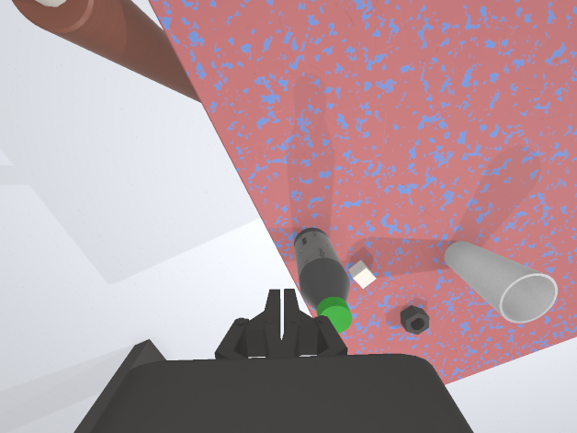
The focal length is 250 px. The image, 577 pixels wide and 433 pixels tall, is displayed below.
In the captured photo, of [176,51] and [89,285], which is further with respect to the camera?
[89,285]

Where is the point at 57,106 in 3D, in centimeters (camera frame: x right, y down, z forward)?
(-104.1, -49.8, 111.5)

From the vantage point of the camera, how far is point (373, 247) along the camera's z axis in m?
0.381

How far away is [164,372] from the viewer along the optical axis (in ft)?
0.282

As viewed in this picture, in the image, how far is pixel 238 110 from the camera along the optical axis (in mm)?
316

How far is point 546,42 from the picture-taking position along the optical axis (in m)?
0.305

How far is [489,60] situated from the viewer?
1.012 feet

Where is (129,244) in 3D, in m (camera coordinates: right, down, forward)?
(-0.853, 0.147, 1.325)

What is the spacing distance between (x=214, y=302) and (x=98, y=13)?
4.623 ft

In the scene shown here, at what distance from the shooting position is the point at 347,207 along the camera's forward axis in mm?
360

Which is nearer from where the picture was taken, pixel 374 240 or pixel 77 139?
pixel 374 240

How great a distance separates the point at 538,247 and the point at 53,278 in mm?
1979

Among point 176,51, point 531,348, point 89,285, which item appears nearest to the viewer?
point 176,51

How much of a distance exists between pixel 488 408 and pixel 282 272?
1921mm

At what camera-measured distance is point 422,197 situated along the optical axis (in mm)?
360

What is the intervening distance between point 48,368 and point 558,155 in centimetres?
246.2

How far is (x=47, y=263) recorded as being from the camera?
1.341 m

